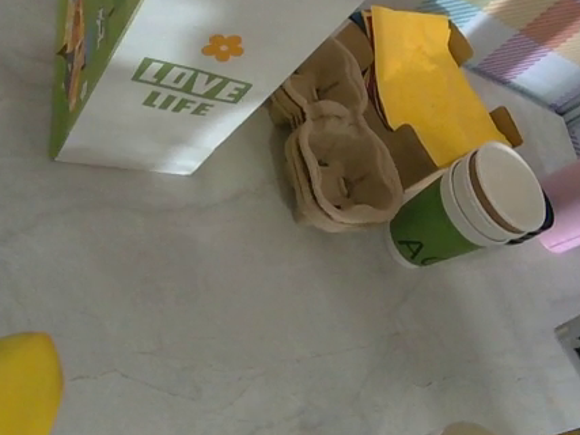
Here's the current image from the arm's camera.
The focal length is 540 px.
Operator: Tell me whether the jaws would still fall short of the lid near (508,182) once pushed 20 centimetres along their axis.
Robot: Yes
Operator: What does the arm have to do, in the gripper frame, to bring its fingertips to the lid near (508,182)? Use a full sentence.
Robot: It's 17 centimetres right, 15 centimetres down and 35 centimetres forward in the gripper's frame.
